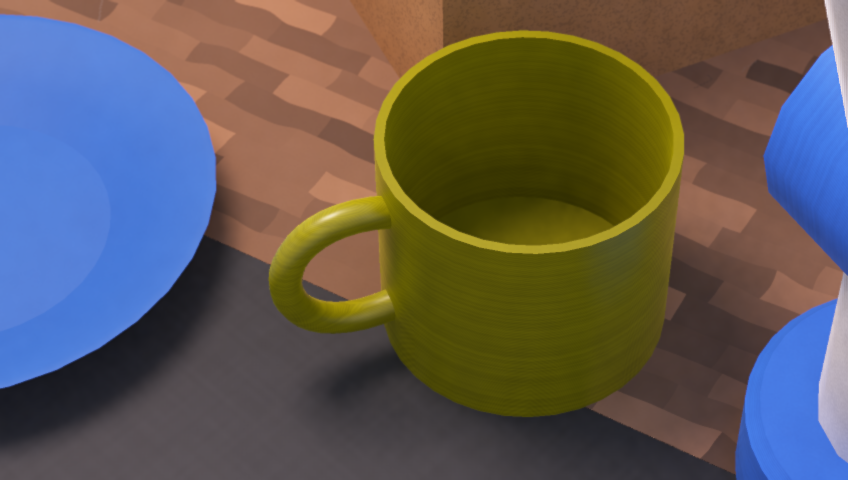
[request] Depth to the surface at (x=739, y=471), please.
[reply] ~23.1 inches.
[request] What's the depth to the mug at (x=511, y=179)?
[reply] ~26.0 inches.
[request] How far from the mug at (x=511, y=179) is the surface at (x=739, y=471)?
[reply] ~5.2 inches.
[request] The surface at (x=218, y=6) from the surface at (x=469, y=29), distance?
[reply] ~4.9 inches.
